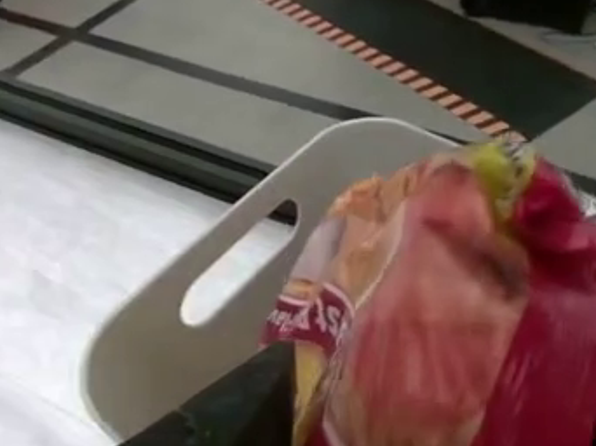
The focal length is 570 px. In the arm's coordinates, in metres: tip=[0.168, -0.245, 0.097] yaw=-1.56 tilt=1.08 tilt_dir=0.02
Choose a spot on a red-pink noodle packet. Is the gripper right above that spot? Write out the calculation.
Red-pink noodle packet: at (438, 349)
Where the gripper would land: (399, 359)
Error right in the image ≈ 0.002 m
Error up in the image ≈ -0.018 m
Image right, in the arm's axes = (cos(yaw), sin(yaw)) = (cos(-1.56), sin(-1.56)) = (0.011, -1.000)
Image up, in the arm's axes = (-sin(yaw), cos(yaw)) = (1.000, 0.011)
Move = error right * image right + error up * image up = 0.002 * (0.011, -1.000) + (-0.018) * (1.000, 0.011) = (-0.018, -0.002) m
Target = tip + move = (0.168, -0.245) + (-0.018, -0.002) = (0.150, -0.247) m
Distance to move = sqrt((-0.018)^2 + (-0.002)^2) = 0.018 m
Lined up (within 0.02 m)? 0.018 < 0.02, so yes
